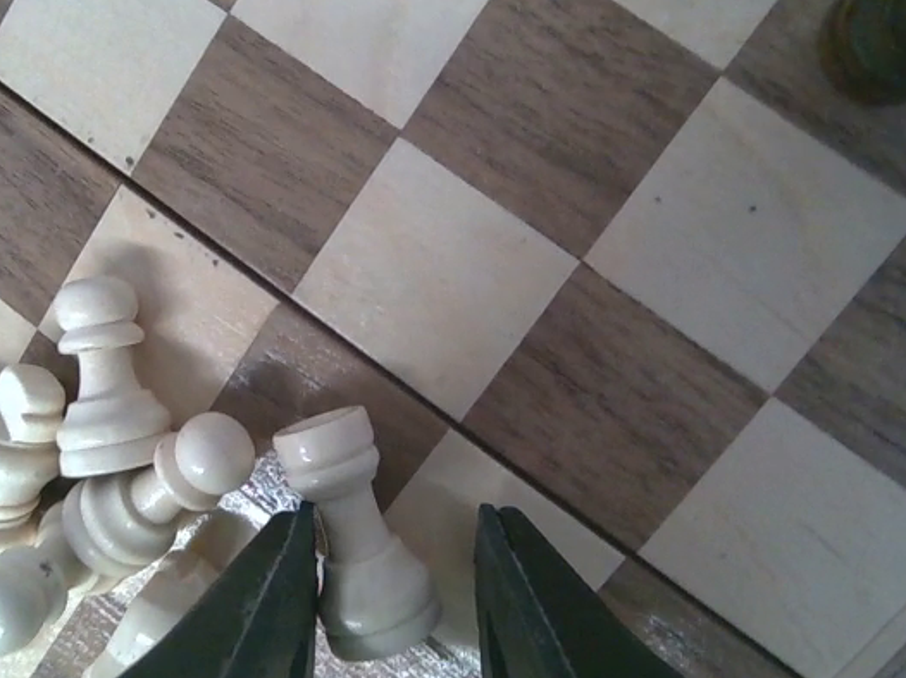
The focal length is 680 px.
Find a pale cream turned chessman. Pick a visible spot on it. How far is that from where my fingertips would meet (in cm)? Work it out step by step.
Where the fingertips would meet: pixel (396, 544), depth ≈ 9.6 cm
Pale cream turned chessman: pixel (378, 601), depth ≈ 8.9 cm
Forward = object depth - fingertip depth = 8.9 - 9.6 = -0.7 cm
Right of the fingertips ≈ -0.3 cm
Down from the fingertips ≈ 0.5 cm
Distance = √(forward² + right² + down²) = √((-0.7)² + (-0.3)² + 0.5²) = 0.9 cm
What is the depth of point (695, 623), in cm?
9.3
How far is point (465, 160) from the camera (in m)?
0.09
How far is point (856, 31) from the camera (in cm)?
7.7
